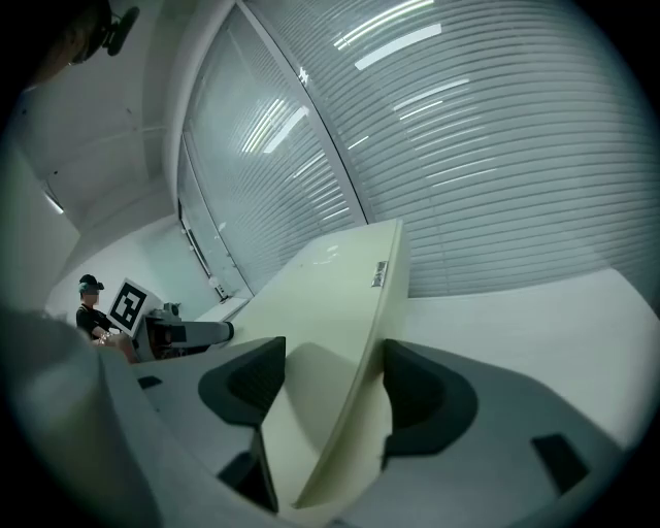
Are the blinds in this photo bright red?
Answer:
No, they're greyish white.
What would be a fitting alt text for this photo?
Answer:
A wide-angle view of a gripper's dark-padded jaws around a pale, flat-sided object, with window blinds behind it.
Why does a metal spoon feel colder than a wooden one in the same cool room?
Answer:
Metal conducts heat away from your hand faster than wood does.
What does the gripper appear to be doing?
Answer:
Gripping a pale, flat-sided object
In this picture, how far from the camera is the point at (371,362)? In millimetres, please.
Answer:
approx. 74mm
